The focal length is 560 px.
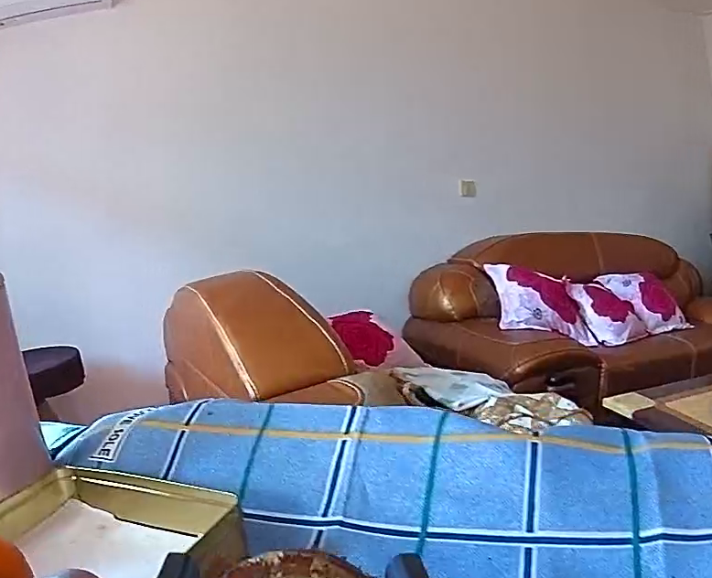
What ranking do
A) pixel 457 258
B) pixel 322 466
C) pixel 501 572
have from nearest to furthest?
pixel 501 572
pixel 322 466
pixel 457 258

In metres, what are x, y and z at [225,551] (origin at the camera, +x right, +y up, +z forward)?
(-0.086, -0.173, 0.336)

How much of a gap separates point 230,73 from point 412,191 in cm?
108.2

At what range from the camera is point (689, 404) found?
149.0cm

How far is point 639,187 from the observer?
11.406 feet

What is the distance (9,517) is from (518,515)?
40.4 centimetres

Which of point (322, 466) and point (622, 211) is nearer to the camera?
point (322, 466)

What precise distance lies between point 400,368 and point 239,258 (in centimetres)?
109.9

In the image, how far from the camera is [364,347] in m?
2.078

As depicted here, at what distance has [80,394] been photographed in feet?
7.783

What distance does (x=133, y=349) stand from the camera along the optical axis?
2.453 m

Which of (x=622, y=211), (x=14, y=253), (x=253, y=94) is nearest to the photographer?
(x=14, y=253)

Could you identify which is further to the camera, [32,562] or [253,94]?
[253,94]

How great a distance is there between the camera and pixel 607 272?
2.964 m

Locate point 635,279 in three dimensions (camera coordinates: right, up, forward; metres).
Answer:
(1.537, 0.128, 2.843)

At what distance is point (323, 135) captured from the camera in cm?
270.8

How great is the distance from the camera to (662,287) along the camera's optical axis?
284.9 centimetres

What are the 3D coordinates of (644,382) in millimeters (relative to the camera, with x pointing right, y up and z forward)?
(1293, -344, 2249)

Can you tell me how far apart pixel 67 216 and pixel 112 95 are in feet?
1.970

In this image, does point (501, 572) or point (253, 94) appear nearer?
point (501, 572)

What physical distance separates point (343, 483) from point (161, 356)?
2.271 meters

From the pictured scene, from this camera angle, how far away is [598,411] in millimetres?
2118

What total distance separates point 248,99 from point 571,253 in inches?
72.89
